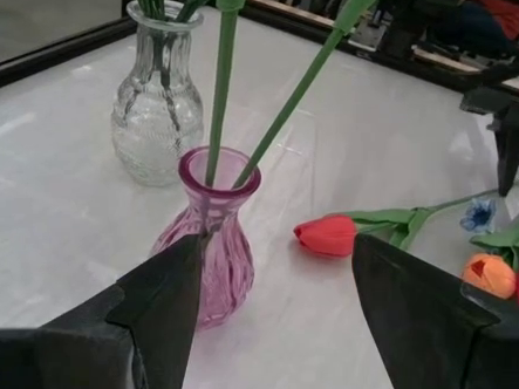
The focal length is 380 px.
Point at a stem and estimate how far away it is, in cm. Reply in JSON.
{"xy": [336, 33], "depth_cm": 13.5}
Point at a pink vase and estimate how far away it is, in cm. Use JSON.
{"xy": [209, 218], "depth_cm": 17.5}
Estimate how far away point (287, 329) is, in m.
0.247
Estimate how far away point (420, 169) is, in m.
0.430
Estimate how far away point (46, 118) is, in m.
0.359
